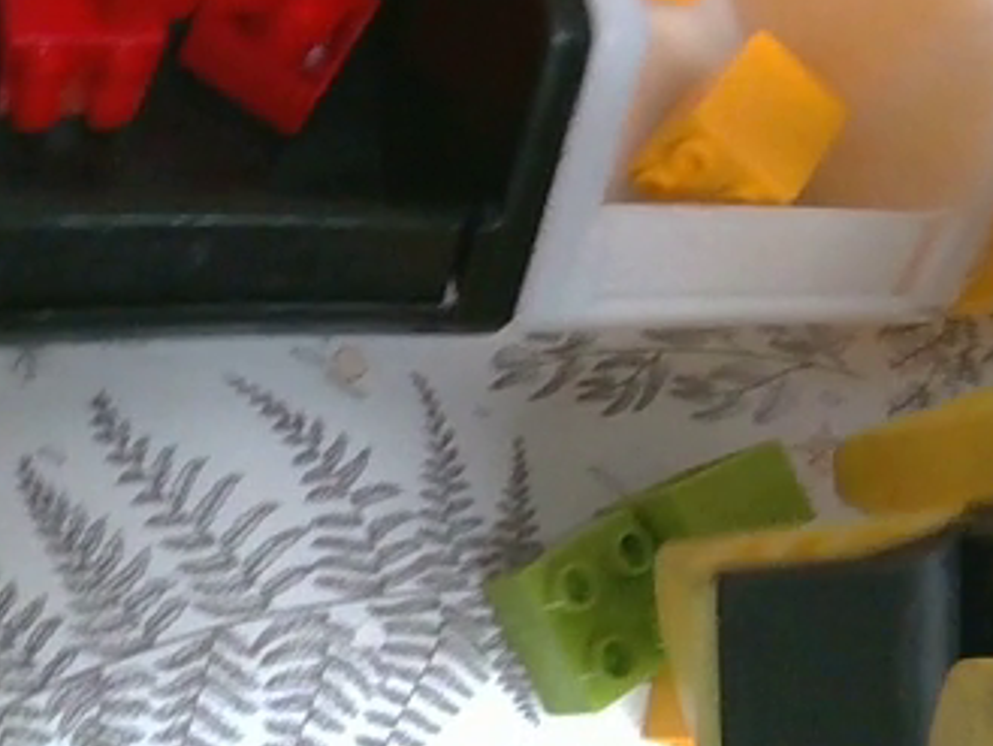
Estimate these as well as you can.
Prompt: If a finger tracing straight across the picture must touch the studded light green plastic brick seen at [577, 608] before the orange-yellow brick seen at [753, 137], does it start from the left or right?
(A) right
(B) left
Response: B

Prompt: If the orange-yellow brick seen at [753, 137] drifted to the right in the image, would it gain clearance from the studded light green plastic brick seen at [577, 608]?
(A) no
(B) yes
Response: B

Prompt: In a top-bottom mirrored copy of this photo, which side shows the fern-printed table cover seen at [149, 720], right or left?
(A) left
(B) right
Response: A

